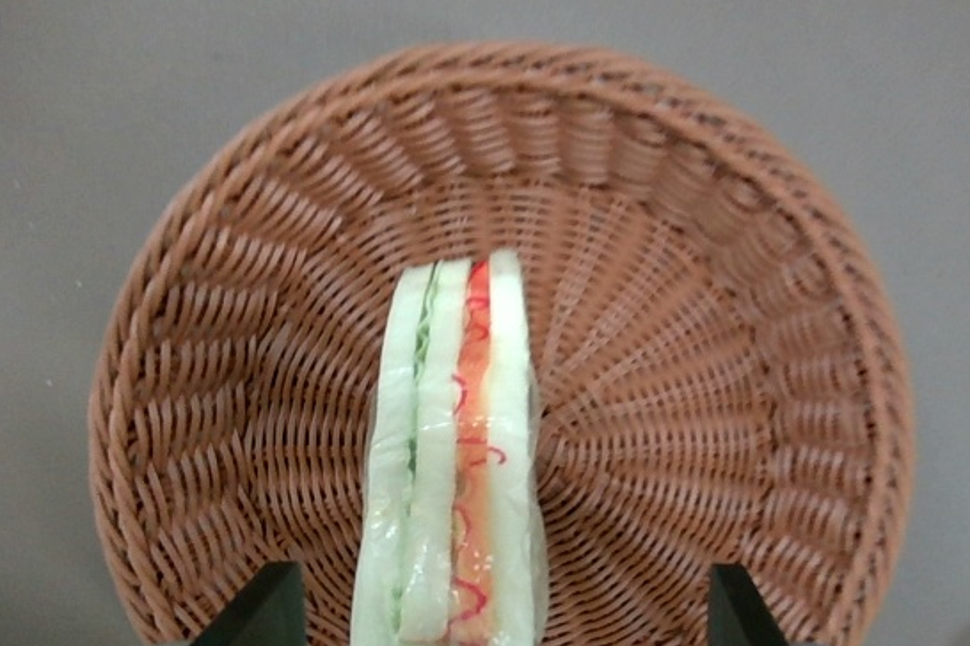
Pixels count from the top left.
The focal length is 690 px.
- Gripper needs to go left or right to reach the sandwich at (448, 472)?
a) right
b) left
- b)
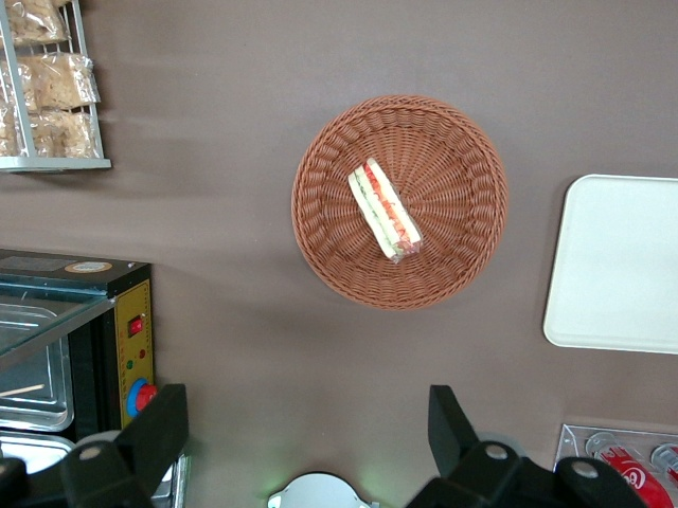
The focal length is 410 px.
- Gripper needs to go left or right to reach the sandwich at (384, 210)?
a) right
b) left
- a)
